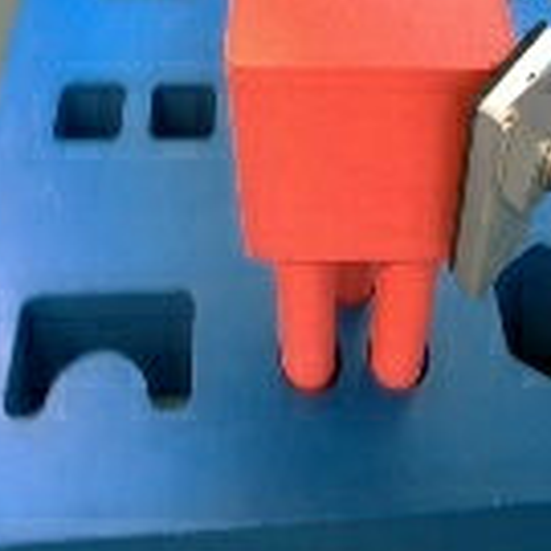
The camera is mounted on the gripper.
quick check: the blue block @ 287,483 or the spot at 202,144 closer to cam?
The blue block @ 287,483
depth of the spot at 2,116
I need it in metres.
0.237 meters
Along the viewing direction, how far away is the spot at 397,381 in metres?
0.181 meters
